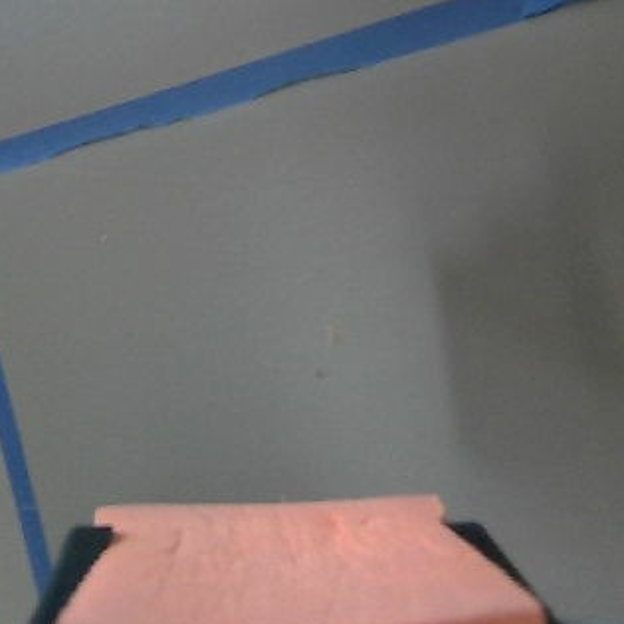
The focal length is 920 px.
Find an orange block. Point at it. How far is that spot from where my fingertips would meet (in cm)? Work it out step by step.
Where the fingertips would meet: pixel (274, 572), depth ~ 16.0 cm
Orange block: pixel (302, 605), depth ~ 12.0 cm
Forward = object depth - fingertip depth = 12.0 - 16.0 = -4.0 cm
Right of the fingertips ~ 0.0 cm
Down from the fingertips ~ -1.0 cm
Straight-line distance = sqrt(forward**2 + right**2 + down**2) = sqrt((-4.0)**2 + 0.0**2 + (-1.0)**2) = 4.1 cm
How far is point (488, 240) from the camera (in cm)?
22.6
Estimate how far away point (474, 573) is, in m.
0.13
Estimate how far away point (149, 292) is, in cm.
27.9
